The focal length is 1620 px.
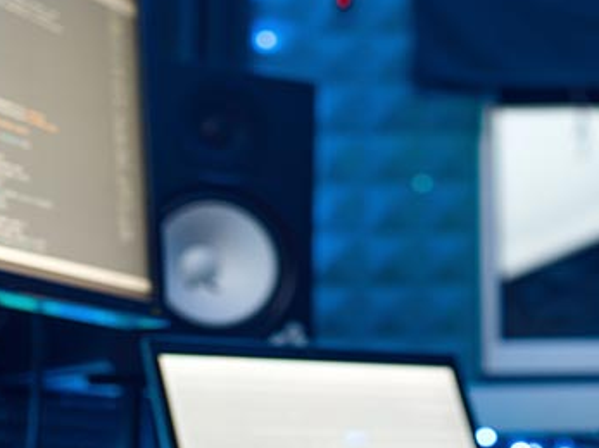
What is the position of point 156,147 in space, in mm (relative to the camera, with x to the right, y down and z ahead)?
(-176, -94, 2025)

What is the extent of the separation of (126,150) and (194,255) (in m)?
0.46

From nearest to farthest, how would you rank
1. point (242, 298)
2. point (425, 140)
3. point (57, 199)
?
point (57, 199) < point (242, 298) < point (425, 140)

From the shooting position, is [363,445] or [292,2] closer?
[363,445]

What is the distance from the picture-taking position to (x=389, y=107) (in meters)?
3.09

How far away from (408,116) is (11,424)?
1343mm

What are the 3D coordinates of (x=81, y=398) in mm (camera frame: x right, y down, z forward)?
(-270, 219, 2038)

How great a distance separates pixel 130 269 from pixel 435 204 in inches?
61.1

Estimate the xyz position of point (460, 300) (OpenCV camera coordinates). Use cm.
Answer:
(30, 14, 303)

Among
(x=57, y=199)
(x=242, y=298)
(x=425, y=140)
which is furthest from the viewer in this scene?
(x=425, y=140)

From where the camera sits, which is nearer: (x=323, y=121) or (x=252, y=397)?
(x=252, y=397)

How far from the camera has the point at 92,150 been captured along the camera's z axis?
5.02 feet

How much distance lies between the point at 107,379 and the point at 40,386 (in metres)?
0.10

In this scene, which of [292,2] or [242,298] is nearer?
[242,298]

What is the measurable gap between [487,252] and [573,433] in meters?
0.41

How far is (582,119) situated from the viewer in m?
3.20

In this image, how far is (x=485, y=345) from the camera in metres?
3.04

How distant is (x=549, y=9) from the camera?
3084 mm

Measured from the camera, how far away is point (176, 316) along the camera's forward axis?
1969 millimetres

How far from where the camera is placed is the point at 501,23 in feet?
10.0

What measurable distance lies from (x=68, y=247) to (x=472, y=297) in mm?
1665

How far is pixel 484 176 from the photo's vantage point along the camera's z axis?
3087 millimetres

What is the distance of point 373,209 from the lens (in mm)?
3057
